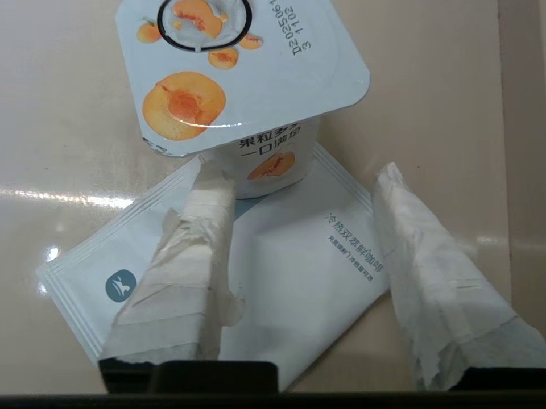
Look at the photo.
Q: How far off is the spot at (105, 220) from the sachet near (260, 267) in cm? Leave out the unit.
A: 7.1
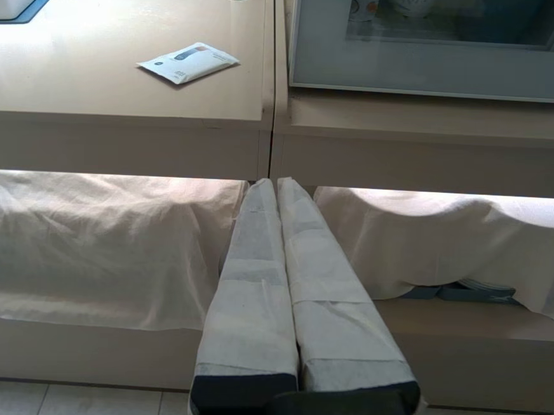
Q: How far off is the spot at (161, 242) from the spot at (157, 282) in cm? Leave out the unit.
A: 9.2
